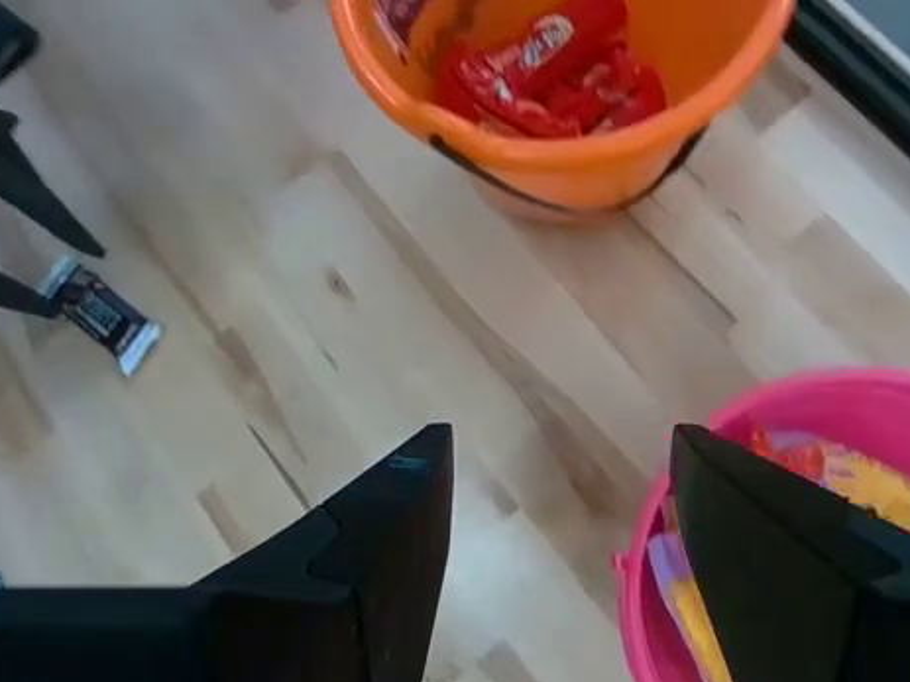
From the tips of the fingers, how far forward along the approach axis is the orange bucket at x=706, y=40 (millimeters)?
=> 206 millimeters
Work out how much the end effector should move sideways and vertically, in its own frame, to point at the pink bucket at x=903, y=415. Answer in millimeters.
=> Right by 121 millimeters, down by 42 millimeters
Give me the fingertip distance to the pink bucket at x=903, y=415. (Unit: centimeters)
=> 16.2 centimeters
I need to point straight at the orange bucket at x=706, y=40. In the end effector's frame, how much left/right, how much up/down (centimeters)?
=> Right by 7.0 centimeters, up by 8.4 centimeters
